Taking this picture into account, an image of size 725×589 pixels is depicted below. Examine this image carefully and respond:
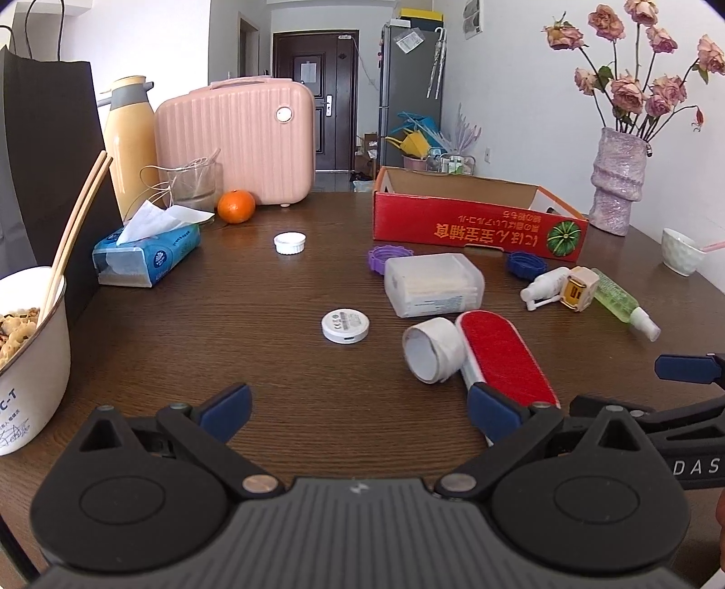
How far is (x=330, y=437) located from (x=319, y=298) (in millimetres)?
167

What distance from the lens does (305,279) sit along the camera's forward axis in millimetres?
373

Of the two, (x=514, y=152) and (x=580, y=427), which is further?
(x=514, y=152)

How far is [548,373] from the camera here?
9.84 inches

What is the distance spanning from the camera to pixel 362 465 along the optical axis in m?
0.185

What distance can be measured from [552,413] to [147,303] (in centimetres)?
37.8

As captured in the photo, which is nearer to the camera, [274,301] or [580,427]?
[580,427]

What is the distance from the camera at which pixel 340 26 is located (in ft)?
11.318

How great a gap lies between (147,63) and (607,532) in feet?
10.826

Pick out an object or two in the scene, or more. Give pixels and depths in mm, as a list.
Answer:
- table [227,317]: 308 mm

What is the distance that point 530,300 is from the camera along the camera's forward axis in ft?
1.076

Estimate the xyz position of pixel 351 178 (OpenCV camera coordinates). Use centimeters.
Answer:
(-11.3, -160.1, 418.8)

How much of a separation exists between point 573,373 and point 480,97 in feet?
7.156

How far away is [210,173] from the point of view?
0.505 meters

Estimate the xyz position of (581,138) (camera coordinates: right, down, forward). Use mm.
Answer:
(805, -597, 937)

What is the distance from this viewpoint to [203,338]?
279 mm

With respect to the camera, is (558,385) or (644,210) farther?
(644,210)

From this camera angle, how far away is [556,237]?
43.1 centimetres
